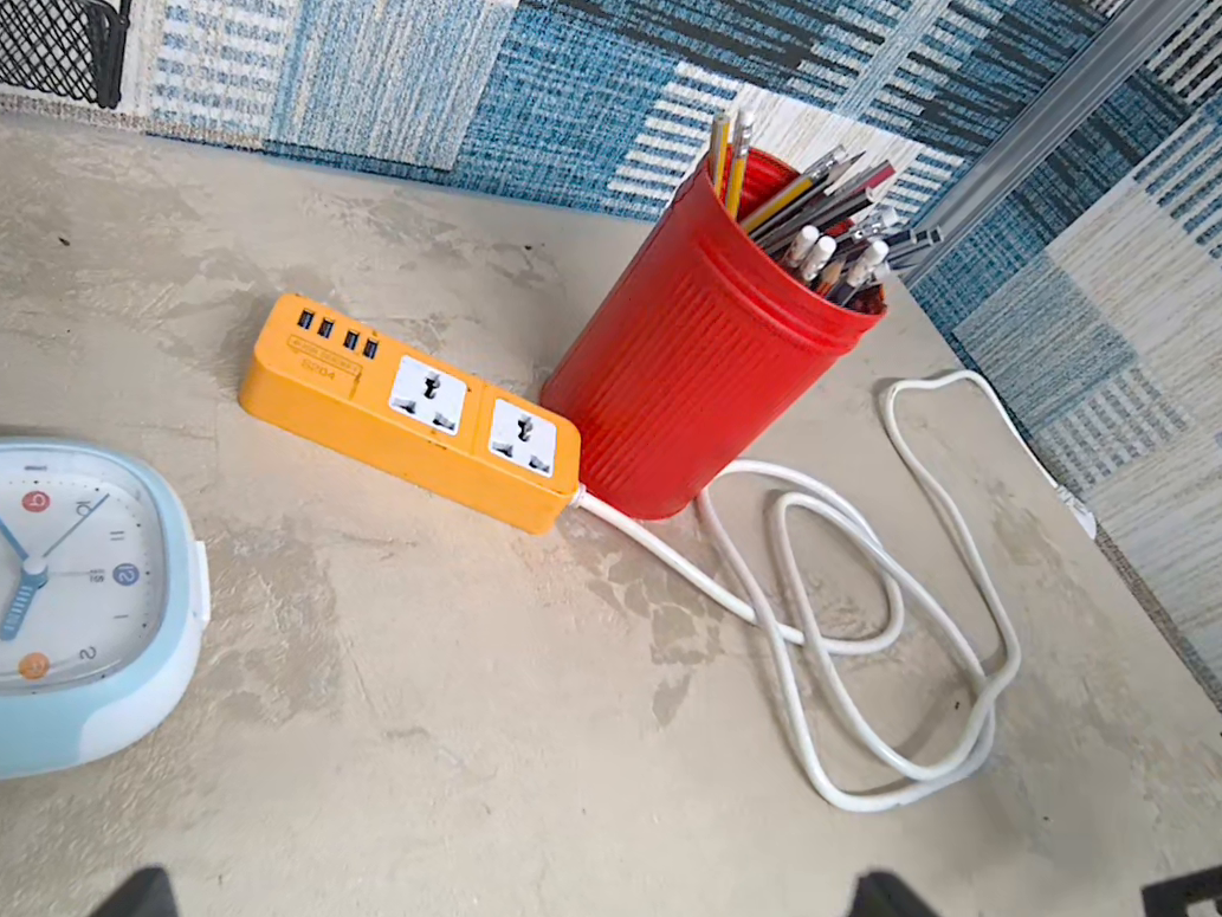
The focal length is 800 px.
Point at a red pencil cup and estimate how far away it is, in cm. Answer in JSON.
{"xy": [708, 342], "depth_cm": 35.8}
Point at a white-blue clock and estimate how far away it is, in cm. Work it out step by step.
Position in the image: (21, 568)
Opposite edges: (19, 438), (19, 775)
Size in the image = 775 − 438 = 337 px
Real size ≈ 10.0 cm
Depth = focal length × real size ÷ size in the image = 800 × 10.0 ÷ 337 = 23.7 cm
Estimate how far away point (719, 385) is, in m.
0.366
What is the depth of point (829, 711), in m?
0.410
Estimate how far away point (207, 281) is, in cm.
38.7
